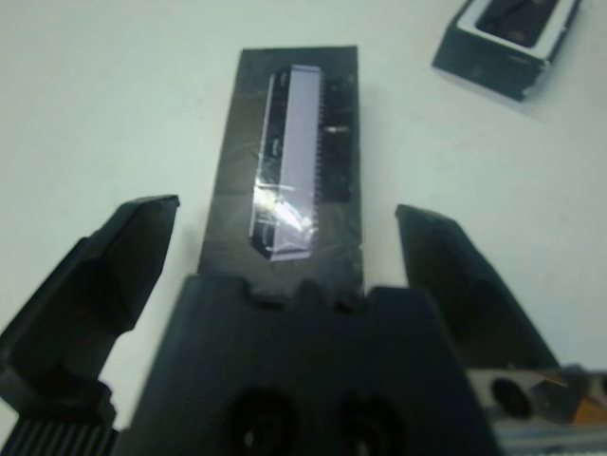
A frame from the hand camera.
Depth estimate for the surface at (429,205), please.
Approximately 4.8 in.
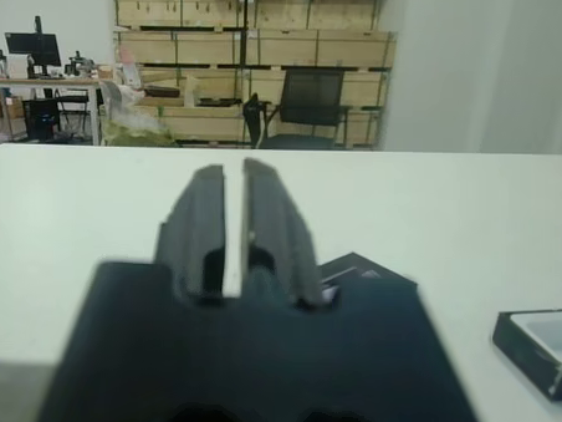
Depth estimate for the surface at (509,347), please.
Approximately 9.2 in.
